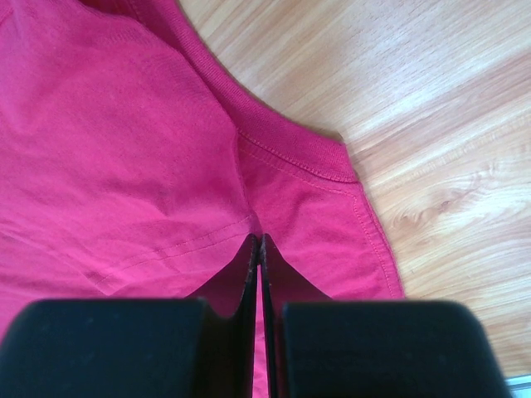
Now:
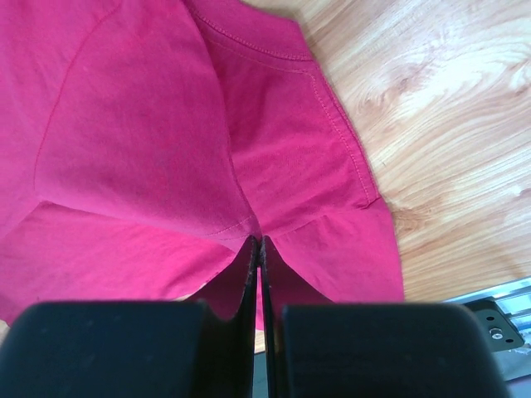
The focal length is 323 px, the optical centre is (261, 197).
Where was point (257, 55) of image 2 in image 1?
[293, 168]
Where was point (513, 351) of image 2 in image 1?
out of view
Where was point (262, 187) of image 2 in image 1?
hidden
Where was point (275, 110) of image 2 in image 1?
[305, 220]
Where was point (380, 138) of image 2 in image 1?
[412, 250]
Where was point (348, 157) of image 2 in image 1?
[379, 267]
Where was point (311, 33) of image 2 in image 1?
[355, 152]
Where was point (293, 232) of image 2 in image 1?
hidden
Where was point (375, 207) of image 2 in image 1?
hidden
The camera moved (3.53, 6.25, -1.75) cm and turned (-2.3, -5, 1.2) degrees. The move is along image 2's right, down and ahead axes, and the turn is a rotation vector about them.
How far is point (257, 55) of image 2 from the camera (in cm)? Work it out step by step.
Match in image 1: (293, 168)
Lens distortion: small
Corrected for the turn = (293, 168) rotated by (2.3, 5, -1.2) degrees = (321, 153)
Shift in y = 153 - 55 = 98 px
Pixels from centre = 153 - 197 = -44 px
Depth = (focal length * move down - pixels from centre * move ahead) / shift = (323 * 6.25 - (-44) * (-1.75)) / 98 = (2018.75 - 77) / 98 = 1941.75 / 98 = 19.8 cm
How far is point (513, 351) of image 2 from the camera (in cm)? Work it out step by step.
Match in image 1: out of view, so can't triangulate
Depth by eye ≈ 32.2 cm
